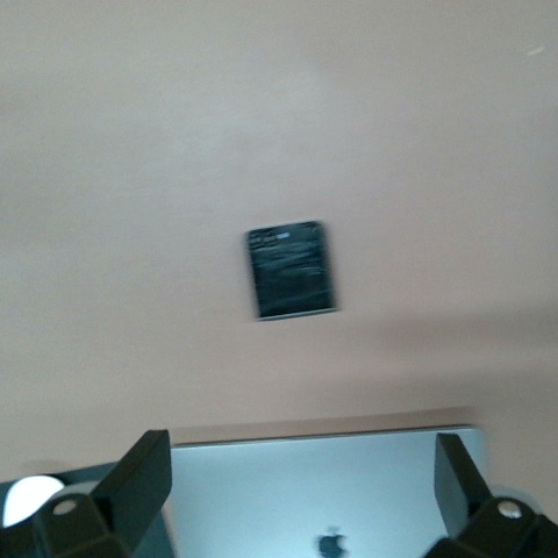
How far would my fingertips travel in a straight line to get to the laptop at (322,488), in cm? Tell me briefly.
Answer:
30.6 centimetres from the fingertips.
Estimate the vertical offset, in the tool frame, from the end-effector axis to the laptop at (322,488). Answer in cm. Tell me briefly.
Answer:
Shift 17.3 centimetres down.
